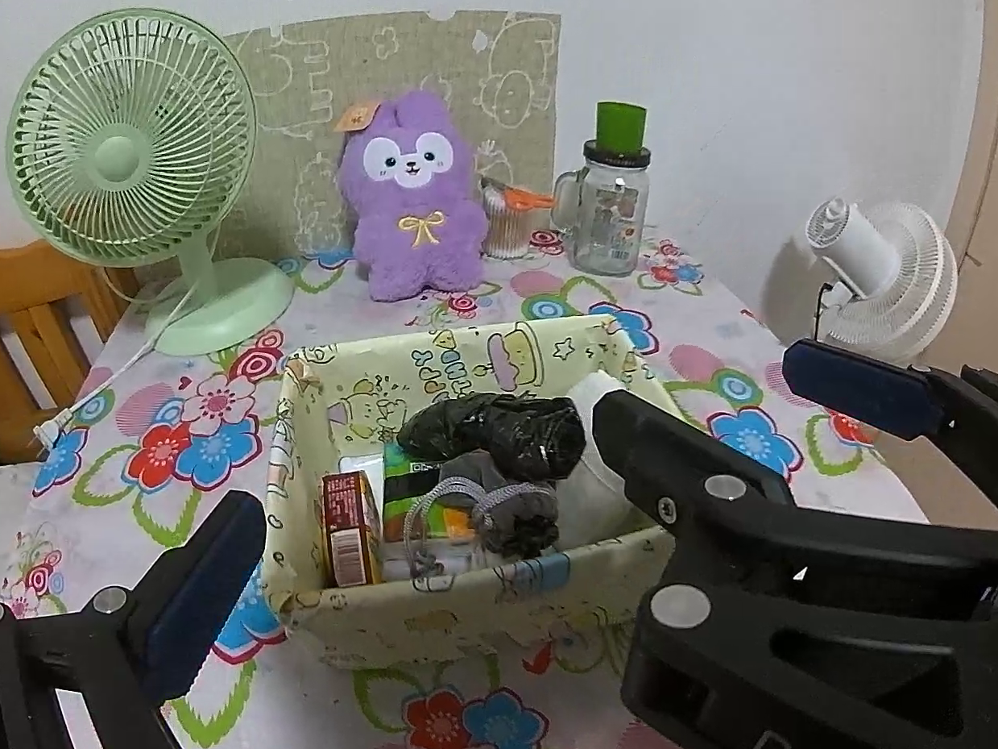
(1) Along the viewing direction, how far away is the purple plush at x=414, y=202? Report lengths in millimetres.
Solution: 460 millimetres
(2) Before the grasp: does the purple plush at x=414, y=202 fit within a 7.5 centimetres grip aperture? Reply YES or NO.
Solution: NO
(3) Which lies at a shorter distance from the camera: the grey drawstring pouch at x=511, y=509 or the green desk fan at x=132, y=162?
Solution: the grey drawstring pouch
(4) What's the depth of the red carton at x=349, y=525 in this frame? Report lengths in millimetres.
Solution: 223 millimetres
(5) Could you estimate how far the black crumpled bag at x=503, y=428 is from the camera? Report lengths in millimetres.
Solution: 232 millimetres
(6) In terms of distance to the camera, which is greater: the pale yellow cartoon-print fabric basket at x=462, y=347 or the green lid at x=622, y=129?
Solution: the green lid
